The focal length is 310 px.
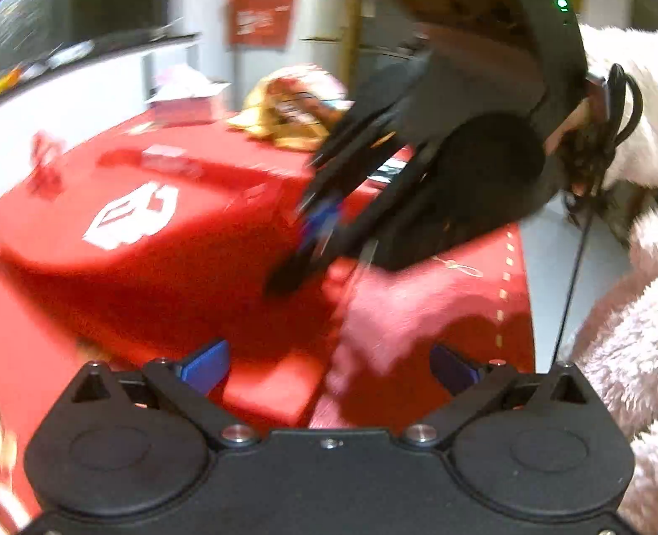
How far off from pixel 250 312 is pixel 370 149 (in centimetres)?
12.4

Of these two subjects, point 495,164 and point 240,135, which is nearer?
point 495,164

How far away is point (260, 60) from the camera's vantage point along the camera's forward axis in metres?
1.516

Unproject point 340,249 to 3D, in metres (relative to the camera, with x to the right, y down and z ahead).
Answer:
(0.005, -0.008, 0.132)

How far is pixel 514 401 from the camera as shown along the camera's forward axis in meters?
0.082

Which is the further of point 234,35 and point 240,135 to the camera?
point 234,35

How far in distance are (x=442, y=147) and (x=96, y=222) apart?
0.325m

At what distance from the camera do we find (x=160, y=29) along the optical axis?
43.12 inches

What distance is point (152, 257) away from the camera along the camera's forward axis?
0.756 ft

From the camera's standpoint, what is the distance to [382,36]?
8.426ft

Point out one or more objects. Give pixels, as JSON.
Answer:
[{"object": "fluffy pale sleeve", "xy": [621, 351]}]

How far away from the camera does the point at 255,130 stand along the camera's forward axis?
0.446 metres

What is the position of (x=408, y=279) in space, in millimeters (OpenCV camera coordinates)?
(62, 9, 242)

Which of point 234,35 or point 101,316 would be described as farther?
point 234,35

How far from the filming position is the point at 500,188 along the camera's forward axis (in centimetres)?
9.9

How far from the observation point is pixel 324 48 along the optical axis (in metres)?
1.567

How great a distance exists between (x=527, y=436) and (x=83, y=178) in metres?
0.526

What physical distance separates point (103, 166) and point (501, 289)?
536 mm
